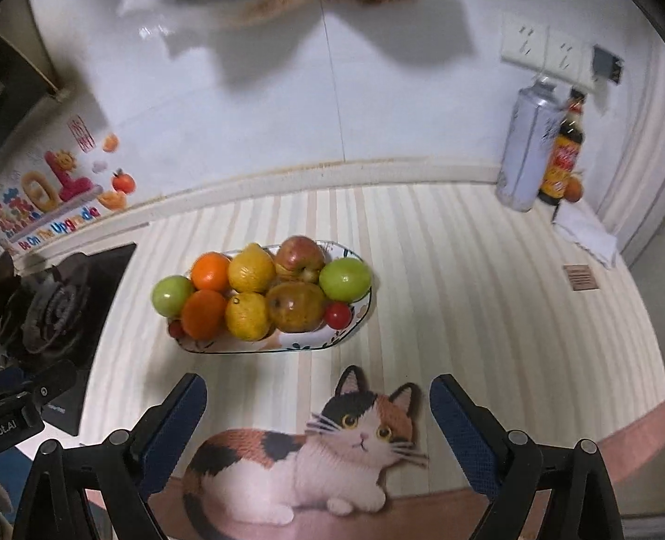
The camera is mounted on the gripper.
Q1. I need to know which is nearer the camera, point (175, 201) or point (546, 389).
A1. Point (546, 389).

Q2. Checking: how far is point (358, 198) from point (460, 329)? Report lengths in centimeters. A rough figure will do.
A2. 28 cm.

Q3. How far from the camera would you say point (460, 329) is? Report lengths in centimeters. A rough figure will do.
A3. 33 cm.

Q4. How long would a straight line from point (175, 201) to point (439, 244) be? Report lengths in centimeters. A rough figure will do.
A4. 50 cm.

